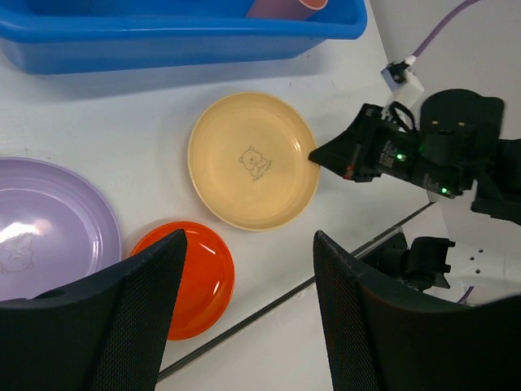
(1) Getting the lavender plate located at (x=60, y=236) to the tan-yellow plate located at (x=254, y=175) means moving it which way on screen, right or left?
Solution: right
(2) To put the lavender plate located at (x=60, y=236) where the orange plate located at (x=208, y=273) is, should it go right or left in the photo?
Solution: right
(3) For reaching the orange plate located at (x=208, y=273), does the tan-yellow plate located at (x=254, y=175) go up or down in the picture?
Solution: down
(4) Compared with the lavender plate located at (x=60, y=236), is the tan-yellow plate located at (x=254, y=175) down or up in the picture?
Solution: up
